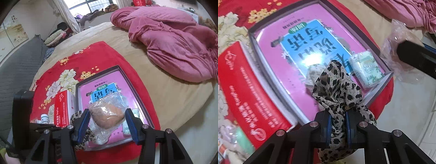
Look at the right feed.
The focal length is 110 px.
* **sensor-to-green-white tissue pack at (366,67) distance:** 23 centimetres.
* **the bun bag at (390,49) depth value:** 9 centimetres.
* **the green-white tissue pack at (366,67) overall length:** 8 centimetres.
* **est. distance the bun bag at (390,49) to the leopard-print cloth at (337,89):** 6 centimetres.
